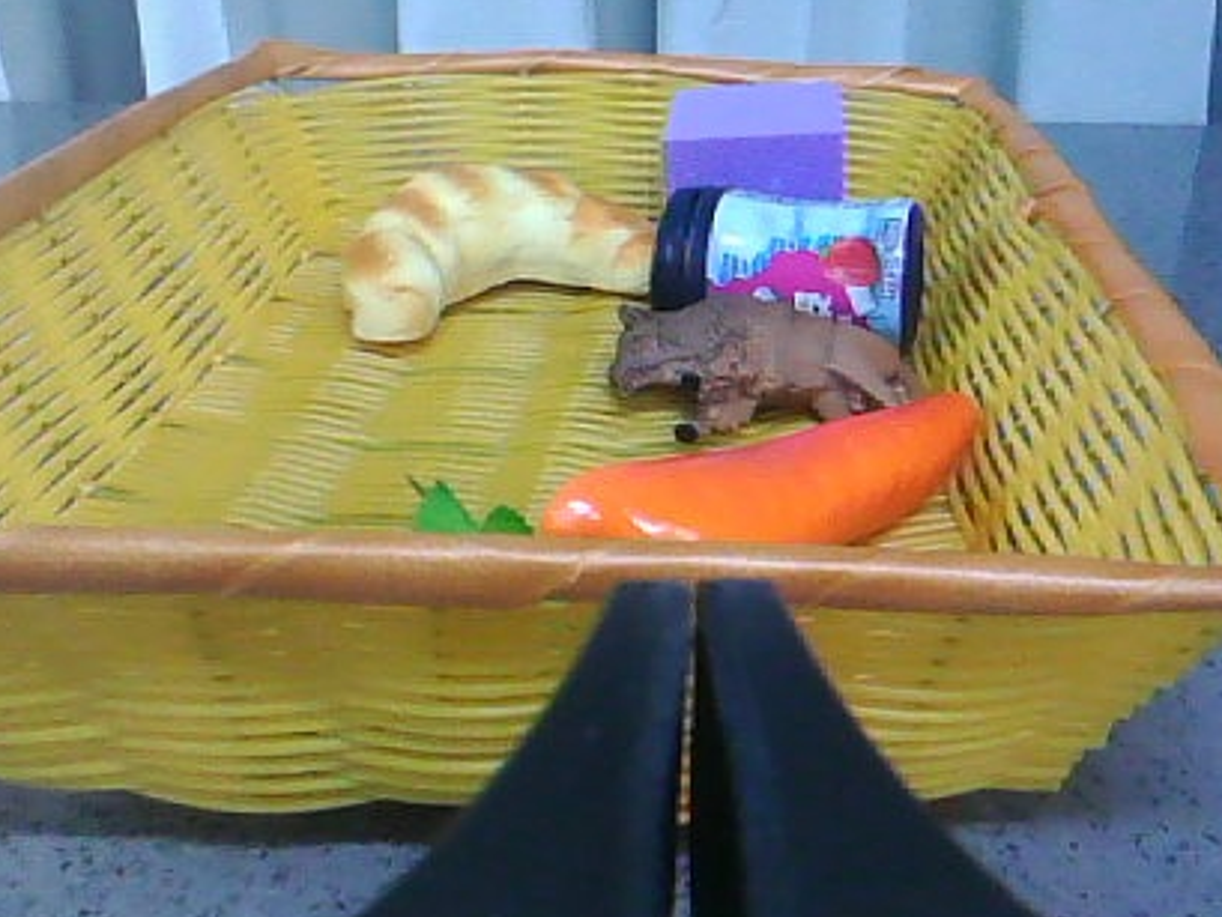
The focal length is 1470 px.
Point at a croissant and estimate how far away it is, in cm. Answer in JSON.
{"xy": [464, 231], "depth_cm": 47.1}
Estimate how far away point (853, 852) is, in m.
0.08
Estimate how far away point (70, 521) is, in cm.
34.8
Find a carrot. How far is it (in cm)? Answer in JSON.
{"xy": [841, 482], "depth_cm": 32.3}
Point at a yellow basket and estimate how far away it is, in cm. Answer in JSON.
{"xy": [79, 455], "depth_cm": 36.3}
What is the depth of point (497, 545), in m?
0.21
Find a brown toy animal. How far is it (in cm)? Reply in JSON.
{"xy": [742, 350], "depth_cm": 39.5}
